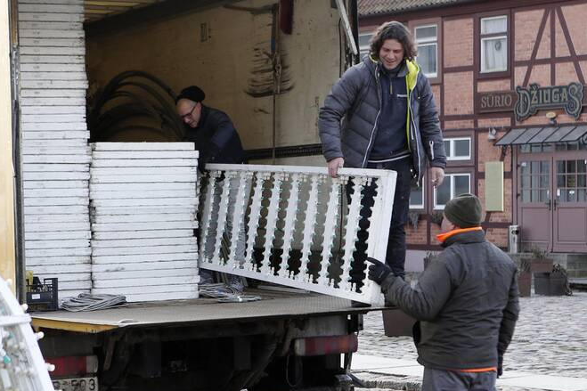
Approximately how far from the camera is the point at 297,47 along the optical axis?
921 cm

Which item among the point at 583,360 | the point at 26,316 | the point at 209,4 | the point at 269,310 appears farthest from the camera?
the point at 583,360

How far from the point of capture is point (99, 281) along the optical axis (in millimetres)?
7982

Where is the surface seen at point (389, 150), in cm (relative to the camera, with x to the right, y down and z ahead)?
(59, -28, 807)

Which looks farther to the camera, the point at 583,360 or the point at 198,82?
the point at 583,360

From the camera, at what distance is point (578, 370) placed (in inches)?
491

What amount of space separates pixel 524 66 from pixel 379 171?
24.4 m

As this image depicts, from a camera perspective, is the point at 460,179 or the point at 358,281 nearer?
the point at 358,281

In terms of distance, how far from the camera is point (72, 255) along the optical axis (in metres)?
7.90

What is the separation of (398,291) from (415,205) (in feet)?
90.9

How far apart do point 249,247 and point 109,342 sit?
78.3 inches

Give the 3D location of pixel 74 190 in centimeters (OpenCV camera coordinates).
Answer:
(-132, -3, 795)

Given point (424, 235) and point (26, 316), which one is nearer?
point (26, 316)

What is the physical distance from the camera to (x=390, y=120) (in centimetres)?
806

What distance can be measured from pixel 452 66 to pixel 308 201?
985 inches

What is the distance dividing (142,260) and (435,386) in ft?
8.35

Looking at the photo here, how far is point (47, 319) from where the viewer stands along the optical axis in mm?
6941

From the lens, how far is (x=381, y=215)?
7.35 m

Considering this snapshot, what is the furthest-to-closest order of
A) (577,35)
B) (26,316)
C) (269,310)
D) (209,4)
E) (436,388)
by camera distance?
(577,35), (209,4), (269,310), (436,388), (26,316)

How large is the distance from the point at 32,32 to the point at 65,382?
2276mm

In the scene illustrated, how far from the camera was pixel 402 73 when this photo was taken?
8089mm

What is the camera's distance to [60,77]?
26.2ft

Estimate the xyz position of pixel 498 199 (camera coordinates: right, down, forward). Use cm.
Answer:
(486, 8, 3143)
